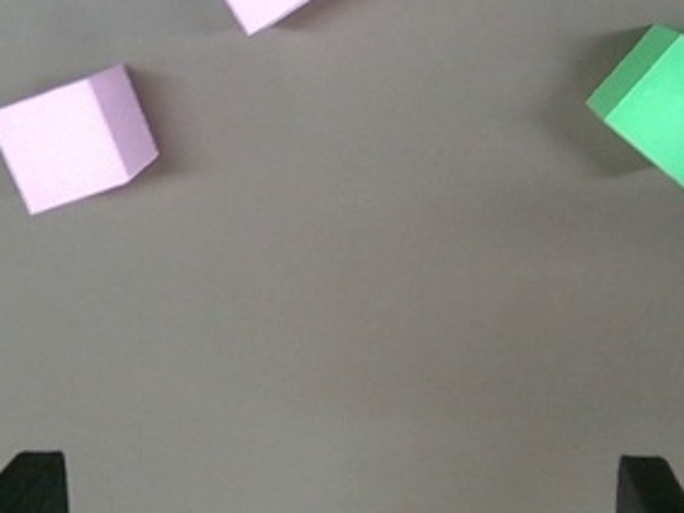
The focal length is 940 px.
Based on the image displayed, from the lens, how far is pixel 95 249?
1.962 ft

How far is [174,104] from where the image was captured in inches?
22.16

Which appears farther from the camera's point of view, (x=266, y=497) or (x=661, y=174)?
(x=266, y=497)

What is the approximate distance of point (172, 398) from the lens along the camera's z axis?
24.70 inches

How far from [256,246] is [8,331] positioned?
17.4 cm

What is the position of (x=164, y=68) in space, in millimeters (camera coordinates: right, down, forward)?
(-105, -113, 556)

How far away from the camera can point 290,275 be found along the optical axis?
59.2cm

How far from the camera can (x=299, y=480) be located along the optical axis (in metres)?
0.638

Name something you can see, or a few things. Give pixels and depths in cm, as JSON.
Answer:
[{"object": "green block", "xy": [677, 109], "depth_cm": 47.6}]

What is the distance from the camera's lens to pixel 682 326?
1.897 feet

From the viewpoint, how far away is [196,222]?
58.6cm

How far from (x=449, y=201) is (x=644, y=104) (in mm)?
137

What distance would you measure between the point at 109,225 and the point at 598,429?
33.7cm

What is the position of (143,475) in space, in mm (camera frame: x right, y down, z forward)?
(-131, 144, 648)

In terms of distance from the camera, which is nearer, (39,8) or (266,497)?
(39,8)

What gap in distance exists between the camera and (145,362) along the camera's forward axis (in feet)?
2.036

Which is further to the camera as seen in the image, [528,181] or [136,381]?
[136,381]

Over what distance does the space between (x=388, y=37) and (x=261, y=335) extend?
20.6cm
